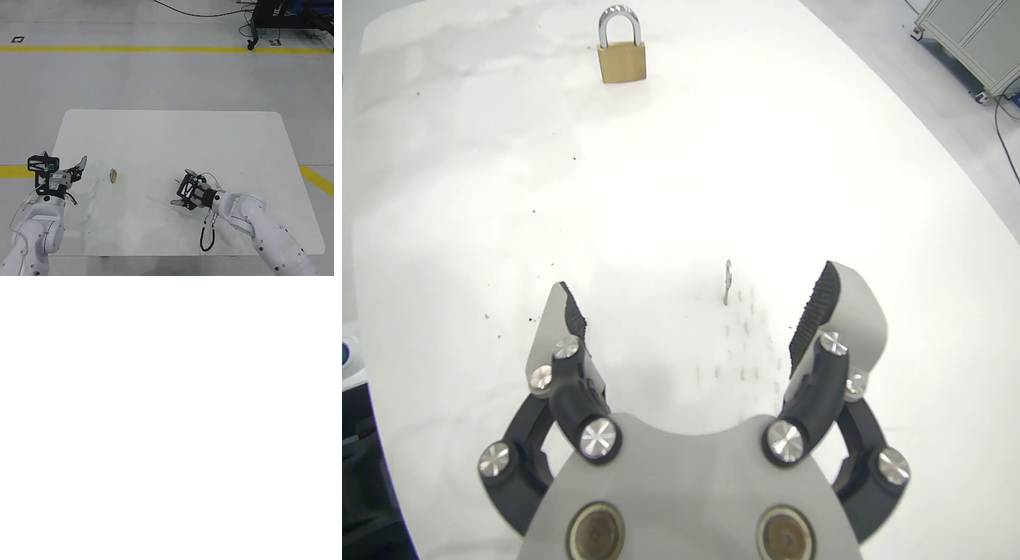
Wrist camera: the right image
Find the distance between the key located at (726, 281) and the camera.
approx. 18.4 centimeters
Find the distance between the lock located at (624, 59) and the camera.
approx. 23.7 centimeters
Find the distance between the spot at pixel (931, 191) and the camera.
approx. 25.0 centimeters
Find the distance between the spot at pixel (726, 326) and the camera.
approx. 17.4 centimeters
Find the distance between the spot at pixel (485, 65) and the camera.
approx. 25.2 centimeters
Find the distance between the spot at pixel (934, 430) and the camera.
approx. 16.3 centimeters
